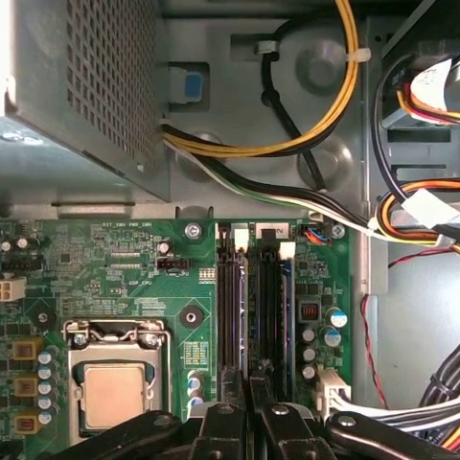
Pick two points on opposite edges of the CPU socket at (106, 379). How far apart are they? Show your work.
Actual size ≈ 5.0 cm
Edges: (68, 382), (170, 376)
Size in the image = sqrt((170 - 68)^2 + (382 - 376)^2) = 102 px
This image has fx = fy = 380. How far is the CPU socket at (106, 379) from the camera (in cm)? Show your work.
Depth = focal length * actual size / size in the image = 380 * 5.0 / 102 = 18.6 cm
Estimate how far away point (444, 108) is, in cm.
13.2
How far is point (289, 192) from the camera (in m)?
0.19
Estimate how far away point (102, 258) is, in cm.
19.1
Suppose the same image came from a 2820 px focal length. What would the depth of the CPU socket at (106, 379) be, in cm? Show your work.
Depth = focal length * actual size / size in the image = 2820 * 5.0 / 102 = 138.2 cm
